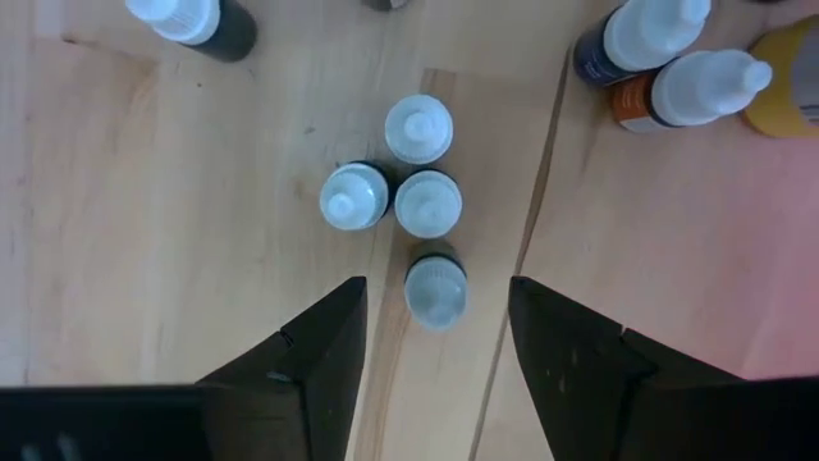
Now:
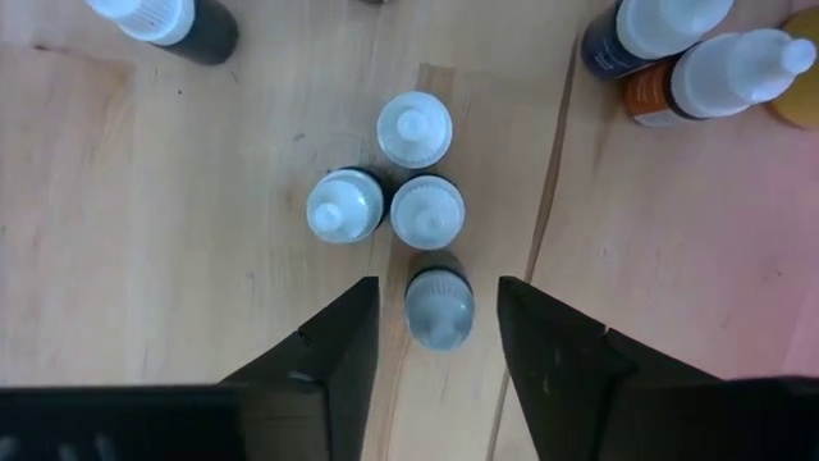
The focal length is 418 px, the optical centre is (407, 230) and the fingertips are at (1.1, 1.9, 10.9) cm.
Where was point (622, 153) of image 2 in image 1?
[608, 155]
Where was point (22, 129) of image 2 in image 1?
[50, 118]
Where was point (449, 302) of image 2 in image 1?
[446, 285]
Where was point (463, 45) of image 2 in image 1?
[465, 50]
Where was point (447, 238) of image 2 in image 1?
[445, 228]
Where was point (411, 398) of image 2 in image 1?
[408, 372]
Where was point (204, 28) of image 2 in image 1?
[227, 30]
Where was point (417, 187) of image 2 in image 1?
[420, 181]
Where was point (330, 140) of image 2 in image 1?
[339, 135]
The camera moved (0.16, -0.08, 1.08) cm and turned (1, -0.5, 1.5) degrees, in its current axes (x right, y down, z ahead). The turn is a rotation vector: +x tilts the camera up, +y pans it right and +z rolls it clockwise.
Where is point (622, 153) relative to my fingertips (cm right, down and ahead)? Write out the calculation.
In image 1: (608, 155)
Lens distortion: small
With the camera's turn undone = (608, 155) rotated by (-1, 0.5, -1.5) degrees = (610, 157)
Shift in x = 610 − 622 = -12 px
Pixels from centre = 610 − 407 = 203 px
Depth = (focal length × move right − pixels from centre × move ahead) / shift = (418 × 0.16 − 203 × 1.08) / (-12) = (66.88 − 219.24) / (-12) = -152.36 / (-12) = 12.7 cm
Right of the camera = (x − centre x) × depth / focal length = (622 − 407) × 12.7 / 418 = 6.5 cm
Down from the camera = (y − centre y) × depth / focal length = (153 − 230) × 12.7 / 418 = -2.3 cm
From the fingertips = (right, down, depth) − fingertips = (6.5, -2.3, 12.7) − (1.1, 1.9, 10.9) = (5.4, -4.2, 1.8) cm
Is that point where the fingertips would close? no
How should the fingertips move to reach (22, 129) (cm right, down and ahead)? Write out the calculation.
In image 1: (50, 118)
Lens distortion: small
With the camera's turn undone = (50, 118) rotated by (-1, 0.5, -1.5) degrees = (55, 136)
Shift in x = 55 − 22 = 33 px
Pixels from centre = 55 − 407 = -352 px
Depth = (focal length × move right − pixels from centre × move ahead) / shift = (418 × 0.16 − (-352) × 1.08) / 33 = (66.88 − (-380.16)) / 33 = 447.04 / 33 = 13.5 cm
Right of the camera ≈ -12.6 cm
Down from the camera ≈ -3.3 cm
From the fingertips = (right, down, depth) − fingertips = (-12.6, -3.3, 13.5) − (1.1, 1.9, 10.9) = (-13.7, -5.2, 2.6) cm
Is that point where the fingertips would close? no
